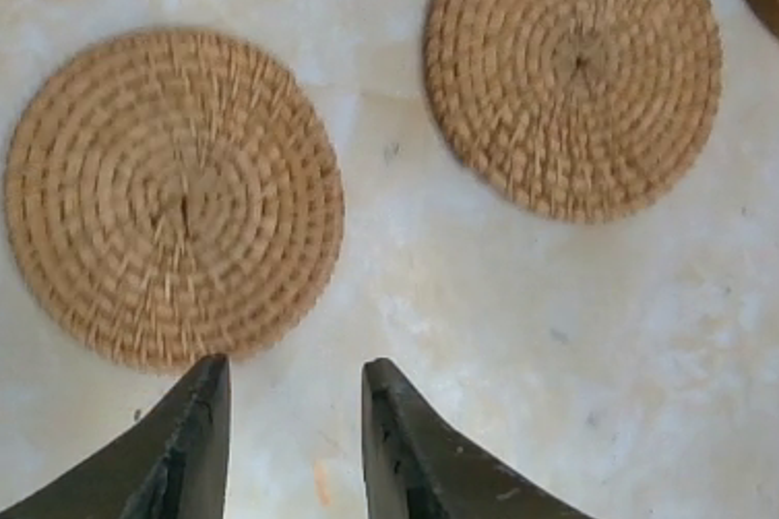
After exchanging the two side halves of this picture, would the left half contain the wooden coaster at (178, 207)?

no

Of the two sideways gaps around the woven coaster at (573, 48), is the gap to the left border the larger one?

yes

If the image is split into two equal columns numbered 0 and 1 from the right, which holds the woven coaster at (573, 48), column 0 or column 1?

column 0

